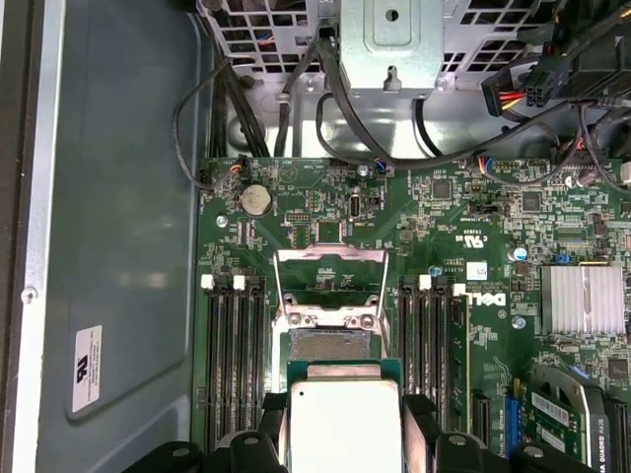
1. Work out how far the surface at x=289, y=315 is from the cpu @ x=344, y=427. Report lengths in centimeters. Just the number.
11
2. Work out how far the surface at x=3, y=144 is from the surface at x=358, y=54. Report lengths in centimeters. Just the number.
14
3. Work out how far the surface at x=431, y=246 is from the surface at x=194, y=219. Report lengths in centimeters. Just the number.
16
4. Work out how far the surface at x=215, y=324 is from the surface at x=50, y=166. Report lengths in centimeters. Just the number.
16
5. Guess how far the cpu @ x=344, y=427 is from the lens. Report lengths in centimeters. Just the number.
14
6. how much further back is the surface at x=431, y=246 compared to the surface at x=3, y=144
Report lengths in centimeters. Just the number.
14
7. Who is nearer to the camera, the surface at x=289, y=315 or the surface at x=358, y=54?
surface at x=358, y=54
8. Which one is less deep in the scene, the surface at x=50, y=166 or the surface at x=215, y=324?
surface at x=50, y=166
